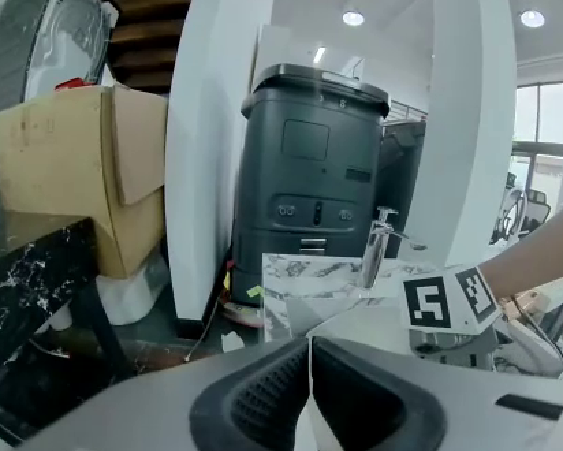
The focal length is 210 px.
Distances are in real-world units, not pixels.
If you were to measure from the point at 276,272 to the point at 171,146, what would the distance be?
508mm

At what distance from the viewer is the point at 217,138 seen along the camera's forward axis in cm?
85.1

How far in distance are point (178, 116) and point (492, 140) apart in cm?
96.3

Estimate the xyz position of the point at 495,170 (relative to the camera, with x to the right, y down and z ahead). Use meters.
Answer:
(0.674, -0.191, 0.445)

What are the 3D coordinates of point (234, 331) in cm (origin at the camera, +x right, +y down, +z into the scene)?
(-21.4, 45.7, 83.4)

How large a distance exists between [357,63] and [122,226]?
6167 millimetres

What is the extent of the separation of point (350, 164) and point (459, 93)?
0.468 m

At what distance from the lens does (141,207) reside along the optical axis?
531 mm

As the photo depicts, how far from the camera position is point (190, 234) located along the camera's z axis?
666mm

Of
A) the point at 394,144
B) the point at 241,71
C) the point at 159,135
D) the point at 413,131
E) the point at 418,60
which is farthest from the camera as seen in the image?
the point at 418,60

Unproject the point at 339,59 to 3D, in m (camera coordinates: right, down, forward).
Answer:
(1.338, -4.254, 4.323)

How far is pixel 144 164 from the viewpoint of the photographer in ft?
1.612

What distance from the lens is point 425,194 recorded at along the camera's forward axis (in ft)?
2.136

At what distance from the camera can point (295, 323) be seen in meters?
0.366

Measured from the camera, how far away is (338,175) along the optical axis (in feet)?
2.441

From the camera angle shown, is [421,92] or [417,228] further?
[421,92]

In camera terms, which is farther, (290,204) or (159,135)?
(290,204)

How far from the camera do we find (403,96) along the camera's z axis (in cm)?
451.2

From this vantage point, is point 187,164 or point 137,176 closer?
point 137,176

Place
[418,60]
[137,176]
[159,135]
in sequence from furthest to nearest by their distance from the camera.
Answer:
[418,60]
[159,135]
[137,176]

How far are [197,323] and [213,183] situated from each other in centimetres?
57.8

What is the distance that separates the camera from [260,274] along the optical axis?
2.661 ft

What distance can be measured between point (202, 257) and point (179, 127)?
1.530 feet
